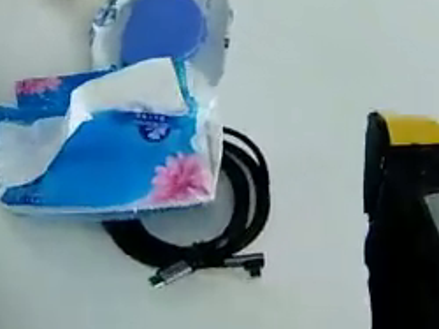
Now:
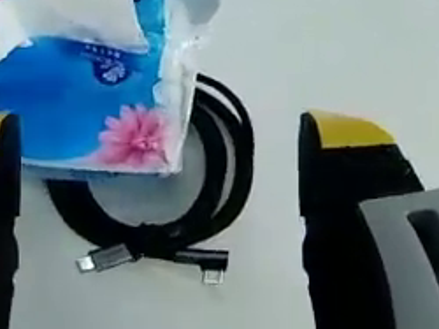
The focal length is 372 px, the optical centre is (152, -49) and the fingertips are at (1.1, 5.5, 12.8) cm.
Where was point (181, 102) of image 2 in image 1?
[209, 149]
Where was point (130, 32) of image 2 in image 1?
[173, 100]
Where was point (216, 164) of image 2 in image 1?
[242, 193]
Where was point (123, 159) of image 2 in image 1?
[172, 195]
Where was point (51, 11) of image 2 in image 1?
[109, 92]
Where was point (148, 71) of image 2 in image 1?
[186, 127]
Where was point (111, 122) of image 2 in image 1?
[159, 169]
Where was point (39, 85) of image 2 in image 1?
[98, 149]
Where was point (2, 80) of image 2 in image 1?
[70, 149]
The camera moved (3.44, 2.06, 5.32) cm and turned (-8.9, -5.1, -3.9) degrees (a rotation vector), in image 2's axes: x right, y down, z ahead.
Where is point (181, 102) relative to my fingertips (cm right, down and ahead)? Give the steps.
Same point in image 1: (209, 149)
Lens distortion: too large to triangulate
Depth by eye ≈ 16.1 cm
Right of the camera ≈ 1.3 cm
Down from the camera ≈ 7.0 cm
From the fingertips = (right, down, depth) − fingertips = (1.3, 7.0, 16.1) − (1.1, 5.5, 12.8) = (0.2, 1.5, 3.3) cm
Between the fingers? no
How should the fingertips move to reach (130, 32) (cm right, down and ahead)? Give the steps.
Same point in image 1: (173, 100)
Lens distortion: large, but it mostly cancels out here
Corrected for the turn = (173, 100) rotated by (8.9, 5.1, 3.9) degrees = (197, 39)
Parallax in x = 197 − 130 = 67 px
Pixels from centre = 197 − 152 = 45 px
Depth = (focal length × move right − pixels from centre × move ahead) ÷ parallax = (372 × 3.44 − 45 × 5.32) ÷ 67 = (1279.68 − 239.4) ÷ 67 = 1040.28 ÷ 67 = 15.5 cm
Right of the camera = (x − centre x) × depth ÷ focal length = (130 − 152) × 15.5 ÷ 372 = -0.9 cm
Down from the camera = (y − centre y) × depth ÷ focal length = (32 − (-49)) × 15.5 ÷ 372 = 3.4 cm
From the fingertips = (right, down, depth) − fingertips = (-0.9, 3.4, 15.5) − (1.1, 5.5, 12.8) = (-2.0, -2.1, 2.7) cm
Between the fingers? no
